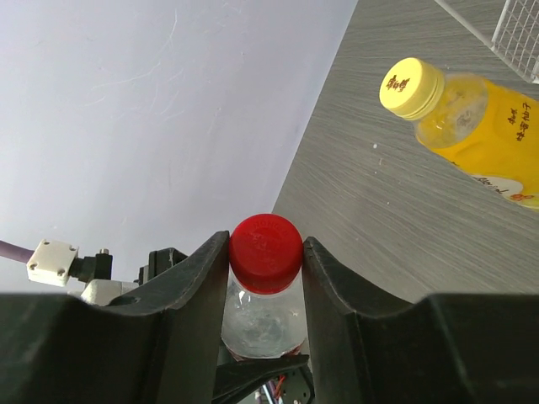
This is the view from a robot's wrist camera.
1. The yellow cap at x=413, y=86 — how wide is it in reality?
It measures about 3.2 cm.
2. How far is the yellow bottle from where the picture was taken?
About 18.3 cm.
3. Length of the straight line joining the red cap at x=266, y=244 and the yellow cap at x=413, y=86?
Looks like 11.6 cm.
